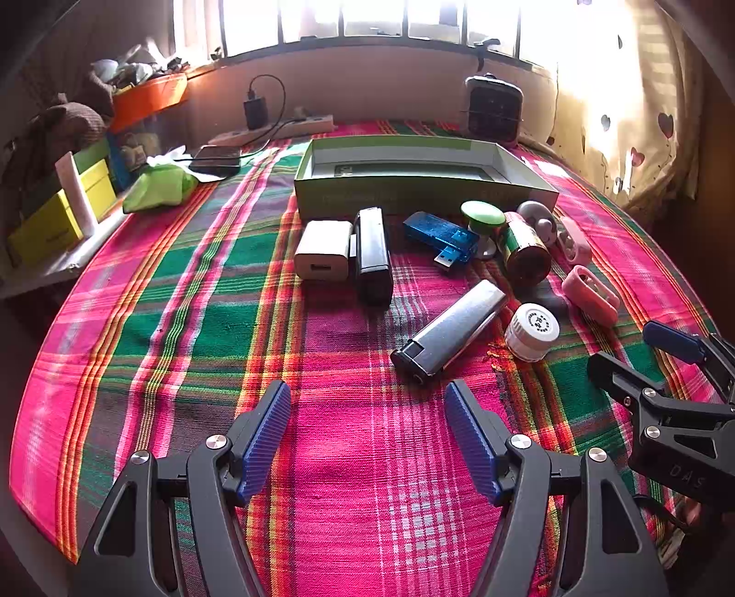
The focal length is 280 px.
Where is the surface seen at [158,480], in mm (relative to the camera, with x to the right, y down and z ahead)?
(-61, 49, 55)

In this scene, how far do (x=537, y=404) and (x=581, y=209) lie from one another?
298mm

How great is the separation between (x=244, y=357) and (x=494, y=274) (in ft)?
0.536

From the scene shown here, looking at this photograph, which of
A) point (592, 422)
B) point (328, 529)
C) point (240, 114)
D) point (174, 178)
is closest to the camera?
point (328, 529)

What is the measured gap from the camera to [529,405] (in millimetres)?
116

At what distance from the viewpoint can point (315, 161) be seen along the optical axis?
1.023 feet

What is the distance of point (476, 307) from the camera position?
0.145 meters

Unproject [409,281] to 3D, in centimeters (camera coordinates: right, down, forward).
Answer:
(2.6, -1.9, 17.3)

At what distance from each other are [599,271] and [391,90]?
0.581 metres

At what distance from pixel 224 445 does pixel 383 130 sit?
0.555m

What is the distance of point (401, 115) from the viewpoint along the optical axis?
54.4 cm

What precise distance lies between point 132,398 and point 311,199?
0.622 feet

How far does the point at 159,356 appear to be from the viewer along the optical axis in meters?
0.137

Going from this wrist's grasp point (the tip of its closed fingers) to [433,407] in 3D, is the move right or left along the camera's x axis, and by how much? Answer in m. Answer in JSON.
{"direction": "right", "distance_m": 0.030}

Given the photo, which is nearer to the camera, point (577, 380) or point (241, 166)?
point (577, 380)

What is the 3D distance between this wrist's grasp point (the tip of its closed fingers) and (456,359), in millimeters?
46

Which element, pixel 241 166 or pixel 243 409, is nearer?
pixel 243 409

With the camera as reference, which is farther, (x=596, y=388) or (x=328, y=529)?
(x=596, y=388)

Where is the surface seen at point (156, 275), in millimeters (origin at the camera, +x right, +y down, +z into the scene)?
(-175, -30, 187)

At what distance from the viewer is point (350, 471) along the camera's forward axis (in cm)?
10.0

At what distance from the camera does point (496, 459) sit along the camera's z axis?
66 mm

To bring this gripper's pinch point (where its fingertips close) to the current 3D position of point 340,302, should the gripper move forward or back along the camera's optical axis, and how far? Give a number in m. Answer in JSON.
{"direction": "forward", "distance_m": 0.031}

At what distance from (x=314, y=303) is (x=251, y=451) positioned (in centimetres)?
10.1

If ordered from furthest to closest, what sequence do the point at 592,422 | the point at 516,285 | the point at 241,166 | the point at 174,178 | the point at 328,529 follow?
the point at 241,166 → the point at 174,178 → the point at 516,285 → the point at 592,422 → the point at 328,529

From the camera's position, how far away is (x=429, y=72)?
46.0 centimetres

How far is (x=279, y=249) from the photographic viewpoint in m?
0.198

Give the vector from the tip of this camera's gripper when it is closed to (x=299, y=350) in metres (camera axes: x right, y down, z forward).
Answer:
(-0.034, -0.015, 0.010)
